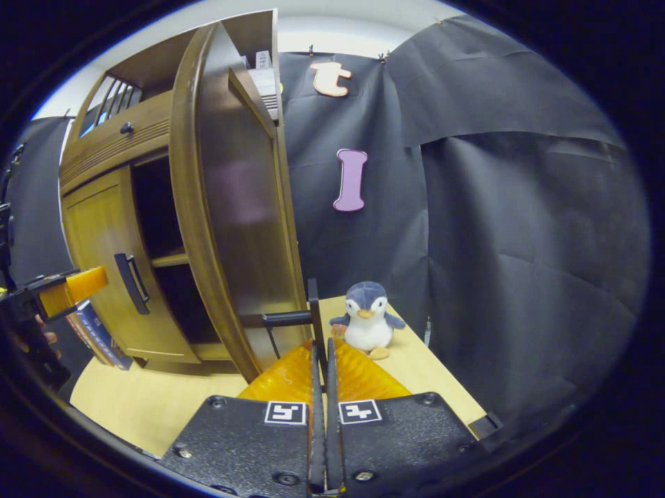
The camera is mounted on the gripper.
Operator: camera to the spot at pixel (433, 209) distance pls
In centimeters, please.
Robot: Approx. 85.7 centimeters
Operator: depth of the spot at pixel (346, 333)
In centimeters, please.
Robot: Approx. 55.5 centimeters
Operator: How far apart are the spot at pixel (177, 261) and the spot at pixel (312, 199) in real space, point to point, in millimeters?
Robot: Approx. 691 millimeters
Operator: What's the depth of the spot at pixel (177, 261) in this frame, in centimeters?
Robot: Approx. 33.1 centimeters
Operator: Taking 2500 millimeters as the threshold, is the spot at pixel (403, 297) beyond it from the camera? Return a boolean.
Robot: False
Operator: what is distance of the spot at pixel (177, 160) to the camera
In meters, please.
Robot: Approx. 0.076 meters
